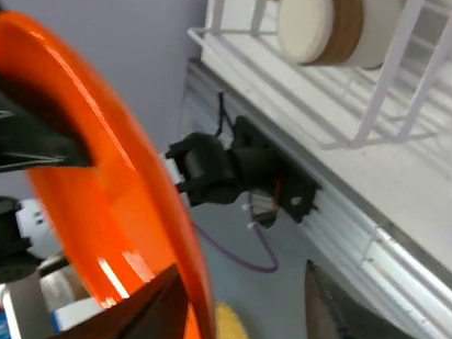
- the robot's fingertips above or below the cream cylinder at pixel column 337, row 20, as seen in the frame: below
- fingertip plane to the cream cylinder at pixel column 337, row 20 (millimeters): 236
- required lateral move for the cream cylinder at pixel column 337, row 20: right
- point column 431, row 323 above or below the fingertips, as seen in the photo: below
